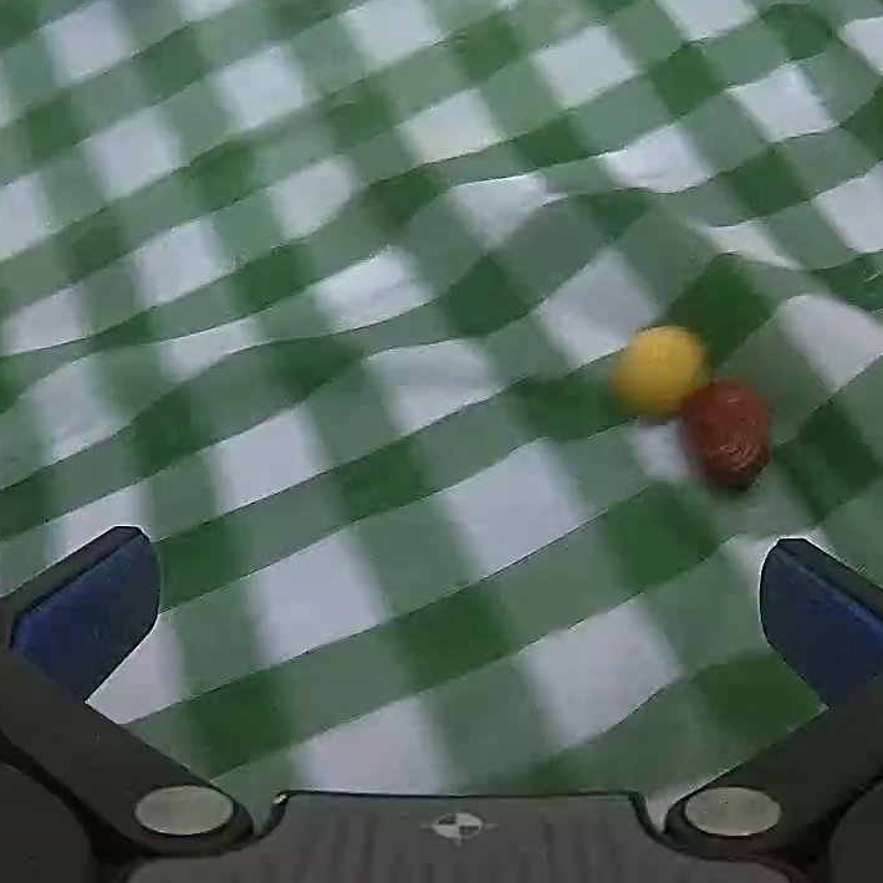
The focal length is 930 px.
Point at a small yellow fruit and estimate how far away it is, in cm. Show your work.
Pixel: (661, 367)
Endpoints: (623, 407), (695, 332)
Span in the image = √((695 - 623)² + (407 - 332)²) = 104 px
Real span ≈ 3.0 cm
Distance = focal length × real span / span in the image = 930 × 3.0 / 104 = 26.8 cm
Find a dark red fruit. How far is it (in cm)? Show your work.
Pixel: (731, 430)
Endpoints: (683, 434), (769, 434)
Span in the image = 769 - 683 = 86 px
Real span ≈ 2.5 cm
Distance = focal length × real span / span in the image = 930 × 2.5 / 86 = 27.0 cm
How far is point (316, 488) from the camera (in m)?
0.28
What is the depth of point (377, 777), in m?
0.20
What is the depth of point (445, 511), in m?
0.26
